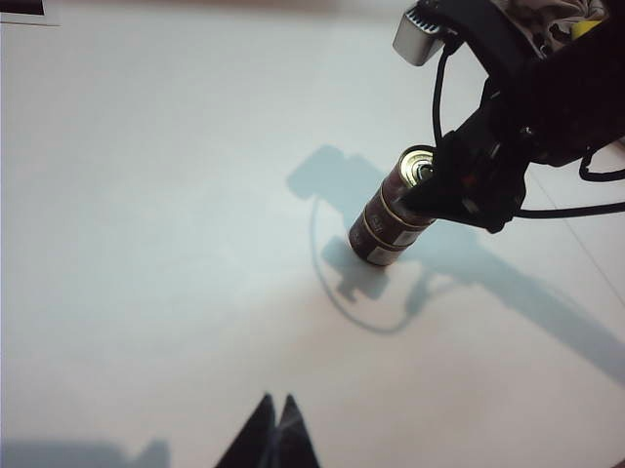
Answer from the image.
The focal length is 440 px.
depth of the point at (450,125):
0.571 m
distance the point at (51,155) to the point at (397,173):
0.277 m
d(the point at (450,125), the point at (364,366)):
0.355 m
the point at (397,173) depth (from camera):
0.332 m
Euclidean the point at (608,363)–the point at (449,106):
0.354 m
